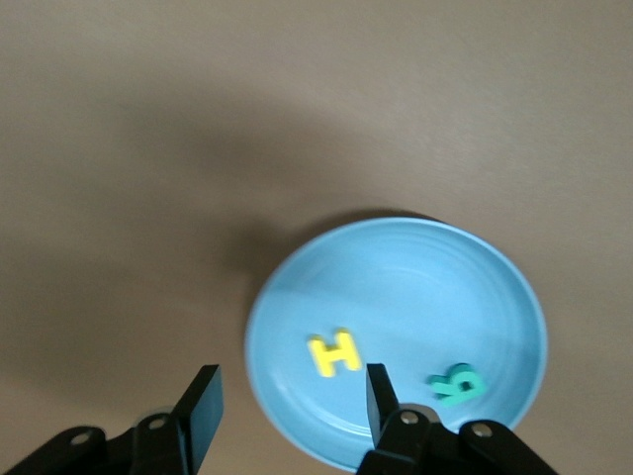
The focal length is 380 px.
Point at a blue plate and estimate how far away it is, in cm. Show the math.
Pixel: (413, 296)
Edges: (248, 375), (535, 297)
Size in the image = sqrt((535 - 248)^2 + (375 - 297)^2) = 297 px
Physical size ≈ 19.5 cm
Distance from the camera = focal length * physical size / size in the image = 380 * 19.5 / 297 = 24.9 cm
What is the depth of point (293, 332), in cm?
27.5
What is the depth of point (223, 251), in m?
0.267
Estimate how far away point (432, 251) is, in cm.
25.3
